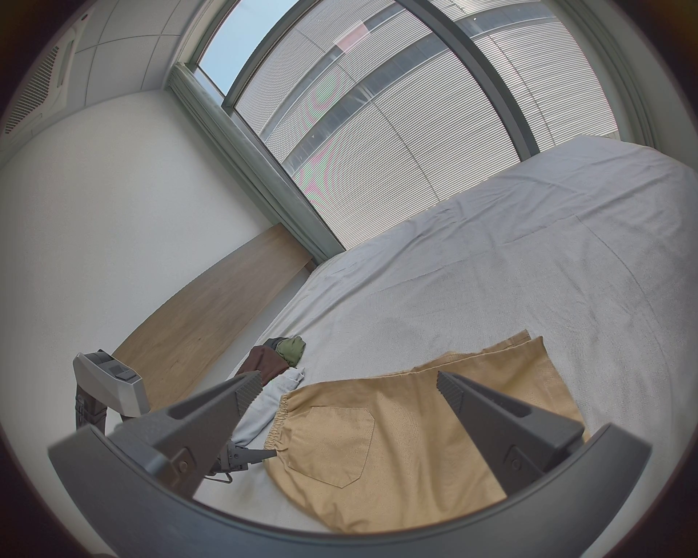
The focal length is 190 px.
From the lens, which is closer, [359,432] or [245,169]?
[359,432]

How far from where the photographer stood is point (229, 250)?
112.2cm

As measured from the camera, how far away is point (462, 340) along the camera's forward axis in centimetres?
26.0

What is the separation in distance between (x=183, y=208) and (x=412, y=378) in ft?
4.910

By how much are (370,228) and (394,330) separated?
3.388ft

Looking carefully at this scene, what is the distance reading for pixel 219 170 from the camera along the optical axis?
120.7 cm

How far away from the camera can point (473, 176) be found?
868 mm

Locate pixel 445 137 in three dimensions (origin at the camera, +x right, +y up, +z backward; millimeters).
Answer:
(532, 781, -812)

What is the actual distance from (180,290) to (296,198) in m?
0.940

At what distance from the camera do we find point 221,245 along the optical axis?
3.561 feet

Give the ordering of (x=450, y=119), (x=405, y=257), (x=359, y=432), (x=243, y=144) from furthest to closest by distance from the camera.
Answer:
(x=243, y=144) → (x=450, y=119) → (x=405, y=257) → (x=359, y=432)

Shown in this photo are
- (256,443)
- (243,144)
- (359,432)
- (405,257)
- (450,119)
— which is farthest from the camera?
(243,144)

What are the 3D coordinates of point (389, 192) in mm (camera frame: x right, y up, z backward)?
(262, 548, -1116)

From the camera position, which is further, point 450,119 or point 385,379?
point 450,119

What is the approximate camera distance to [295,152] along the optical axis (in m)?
1.189

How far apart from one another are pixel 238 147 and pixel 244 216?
52.8cm

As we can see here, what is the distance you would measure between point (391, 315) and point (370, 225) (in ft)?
3.213

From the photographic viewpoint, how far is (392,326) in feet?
1.321

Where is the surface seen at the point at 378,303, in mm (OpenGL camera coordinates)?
(83, -68, -512)

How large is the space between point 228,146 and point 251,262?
947mm

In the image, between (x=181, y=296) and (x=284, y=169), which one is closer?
(x=181, y=296)

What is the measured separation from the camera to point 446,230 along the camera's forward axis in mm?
598

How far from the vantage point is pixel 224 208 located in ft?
3.847
